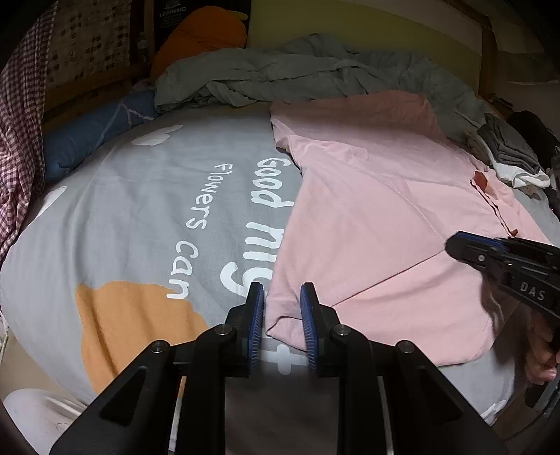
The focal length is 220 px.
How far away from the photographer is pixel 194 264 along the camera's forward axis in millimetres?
125

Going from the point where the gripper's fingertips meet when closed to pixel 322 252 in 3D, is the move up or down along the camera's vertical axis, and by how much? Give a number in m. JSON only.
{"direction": "up", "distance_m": 0.023}

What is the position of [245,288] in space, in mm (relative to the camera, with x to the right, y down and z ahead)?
(-18, 30, 116)

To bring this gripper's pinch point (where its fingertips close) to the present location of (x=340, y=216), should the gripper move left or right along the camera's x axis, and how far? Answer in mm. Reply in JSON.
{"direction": "right", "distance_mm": 43}

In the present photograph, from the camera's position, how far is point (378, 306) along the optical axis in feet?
0.351

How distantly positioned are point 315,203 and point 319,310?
3.33 inches

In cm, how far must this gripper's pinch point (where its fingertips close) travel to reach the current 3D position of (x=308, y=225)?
4.6

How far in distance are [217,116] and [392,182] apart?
386 mm

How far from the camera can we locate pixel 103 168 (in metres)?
0.232

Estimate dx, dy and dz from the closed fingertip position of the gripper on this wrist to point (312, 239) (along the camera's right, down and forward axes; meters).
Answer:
(0.022, -0.031, 0.004)

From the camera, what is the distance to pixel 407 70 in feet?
1.864

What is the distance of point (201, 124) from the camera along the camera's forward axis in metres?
0.364

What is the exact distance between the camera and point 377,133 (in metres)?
0.340

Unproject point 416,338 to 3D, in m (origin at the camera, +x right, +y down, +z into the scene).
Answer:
(0.075, 0.058, 0.089)

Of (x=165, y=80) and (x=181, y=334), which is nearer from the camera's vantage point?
(x=181, y=334)

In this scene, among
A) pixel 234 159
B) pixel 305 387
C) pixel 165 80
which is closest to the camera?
pixel 305 387

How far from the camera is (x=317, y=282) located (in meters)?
0.116

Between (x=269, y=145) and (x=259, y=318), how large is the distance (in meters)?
0.230

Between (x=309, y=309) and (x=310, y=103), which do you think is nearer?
(x=309, y=309)

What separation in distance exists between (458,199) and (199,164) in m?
0.307

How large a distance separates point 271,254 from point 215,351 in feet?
0.248

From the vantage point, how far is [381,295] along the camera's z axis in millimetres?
111

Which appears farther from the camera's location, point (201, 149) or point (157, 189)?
point (201, 149)

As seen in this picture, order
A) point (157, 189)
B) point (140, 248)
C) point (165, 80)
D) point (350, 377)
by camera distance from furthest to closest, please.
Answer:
point (165, 80) → point (157, 189) → point (140, 248) → point (350, 377)

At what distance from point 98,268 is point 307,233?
154 millimetres

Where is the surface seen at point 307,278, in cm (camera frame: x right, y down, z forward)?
(1.6, 2.5, 11.8)

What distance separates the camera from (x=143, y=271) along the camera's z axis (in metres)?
0.118
